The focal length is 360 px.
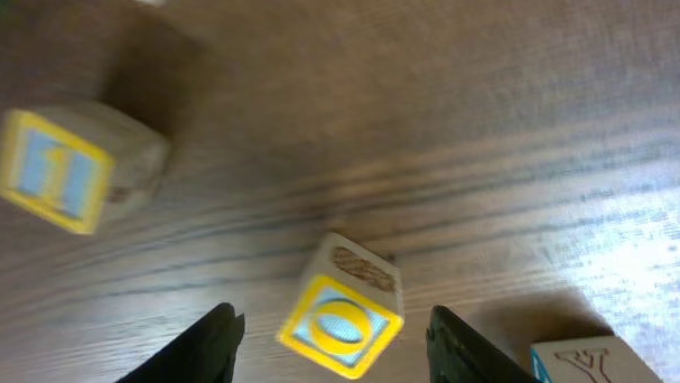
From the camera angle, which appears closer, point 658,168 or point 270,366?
point 658,168

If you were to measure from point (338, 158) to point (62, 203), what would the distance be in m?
0.089

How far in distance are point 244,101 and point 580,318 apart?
0.148m

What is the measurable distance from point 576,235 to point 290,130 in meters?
0.107

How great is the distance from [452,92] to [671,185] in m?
0.078

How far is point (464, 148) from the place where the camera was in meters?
0.124

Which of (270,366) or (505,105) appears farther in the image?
(270,366)

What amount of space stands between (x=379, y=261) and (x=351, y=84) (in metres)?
0.065

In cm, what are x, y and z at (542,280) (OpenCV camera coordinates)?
(7.5, 3.3, 13.5)

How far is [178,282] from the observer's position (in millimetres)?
153

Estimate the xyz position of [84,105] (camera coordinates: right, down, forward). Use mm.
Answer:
(-86, -29, 119)

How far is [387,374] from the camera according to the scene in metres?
0.156

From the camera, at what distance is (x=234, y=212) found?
141 mm

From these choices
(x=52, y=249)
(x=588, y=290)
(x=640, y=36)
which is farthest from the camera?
(x=52, y=249)

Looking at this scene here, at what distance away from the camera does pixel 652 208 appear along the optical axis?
0.406ft

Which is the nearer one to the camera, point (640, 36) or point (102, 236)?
point (640, 36)

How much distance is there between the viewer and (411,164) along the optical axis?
0.419 ft

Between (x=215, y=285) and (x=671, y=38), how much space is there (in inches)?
6.99

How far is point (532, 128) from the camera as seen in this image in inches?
4.73

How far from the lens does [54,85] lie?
13.3 cm

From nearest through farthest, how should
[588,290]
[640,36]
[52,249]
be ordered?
[640,36] → [588,290] → [52,249]

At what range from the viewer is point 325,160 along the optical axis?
0.131 metres

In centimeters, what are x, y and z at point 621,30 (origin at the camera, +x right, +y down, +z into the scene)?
(8.5, -4.8, 11.0)
